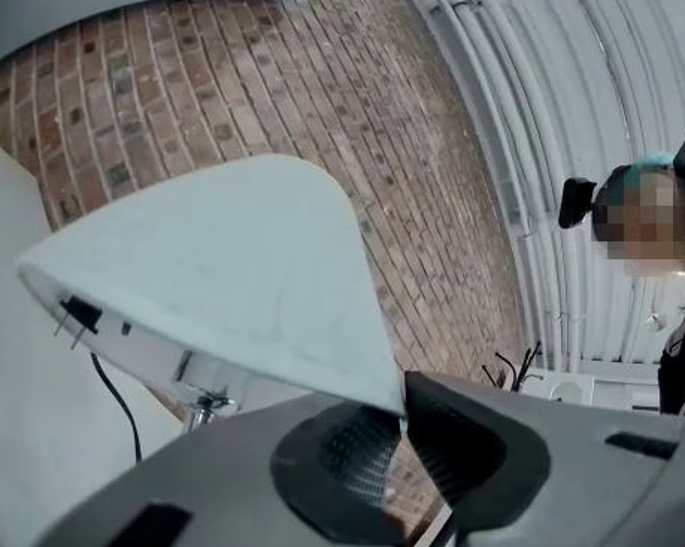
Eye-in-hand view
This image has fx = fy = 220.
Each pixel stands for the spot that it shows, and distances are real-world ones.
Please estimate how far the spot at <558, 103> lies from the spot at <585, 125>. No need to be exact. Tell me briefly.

Close to 24 cm.

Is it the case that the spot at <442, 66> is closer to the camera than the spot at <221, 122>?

nope

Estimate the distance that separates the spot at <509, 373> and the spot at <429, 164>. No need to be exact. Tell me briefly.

Around 144 cm.

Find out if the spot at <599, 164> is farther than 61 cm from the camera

yep

